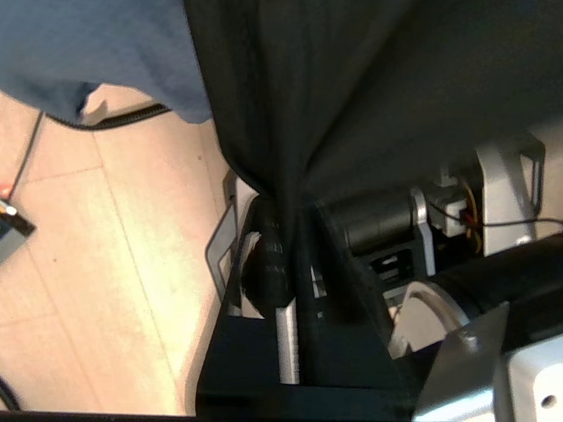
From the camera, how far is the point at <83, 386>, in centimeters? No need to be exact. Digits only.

90

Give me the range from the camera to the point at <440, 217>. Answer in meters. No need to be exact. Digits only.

0.72

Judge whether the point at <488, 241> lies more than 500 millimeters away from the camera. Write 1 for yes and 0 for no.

1

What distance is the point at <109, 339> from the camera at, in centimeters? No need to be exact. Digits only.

88

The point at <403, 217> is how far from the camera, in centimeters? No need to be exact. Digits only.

69

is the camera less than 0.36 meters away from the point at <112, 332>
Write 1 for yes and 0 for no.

0

